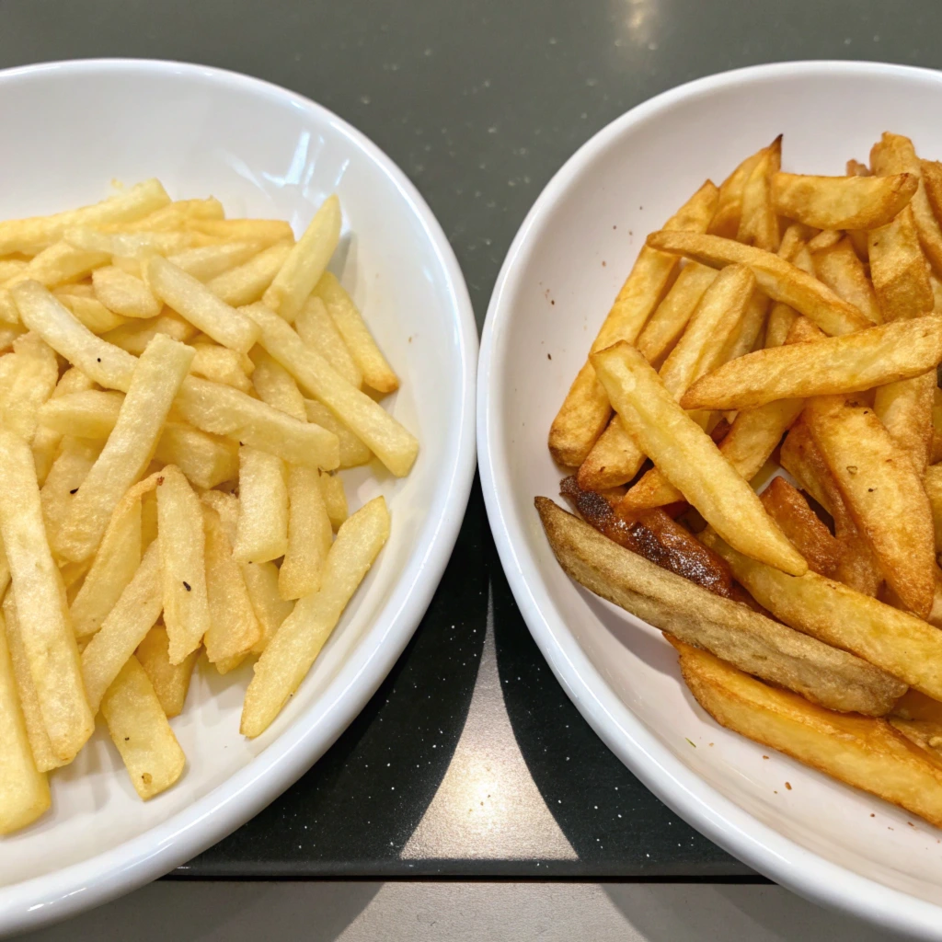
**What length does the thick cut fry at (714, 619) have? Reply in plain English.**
It's 9.0 cm long.

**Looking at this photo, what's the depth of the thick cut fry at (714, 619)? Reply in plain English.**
Estimated at 21.8 cm.

